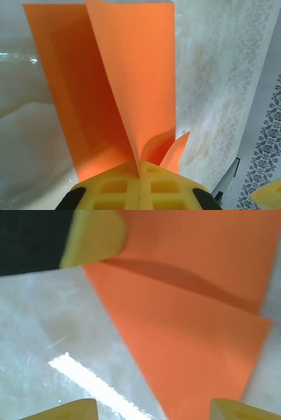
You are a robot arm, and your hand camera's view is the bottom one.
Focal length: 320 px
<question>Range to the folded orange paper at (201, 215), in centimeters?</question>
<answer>Somewhere near 16.4 centimeters.</answer>
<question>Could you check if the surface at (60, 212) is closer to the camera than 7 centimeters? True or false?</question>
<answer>false</answer>
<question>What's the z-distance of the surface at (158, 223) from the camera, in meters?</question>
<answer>It's about 0.172 meters away.</answer>
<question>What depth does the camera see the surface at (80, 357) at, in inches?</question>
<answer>7.6 inches or so.</answer>
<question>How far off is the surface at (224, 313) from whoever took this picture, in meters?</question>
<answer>Its depth is about 0.163 meters.</answer>
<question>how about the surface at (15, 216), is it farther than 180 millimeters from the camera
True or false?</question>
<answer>false</answer>
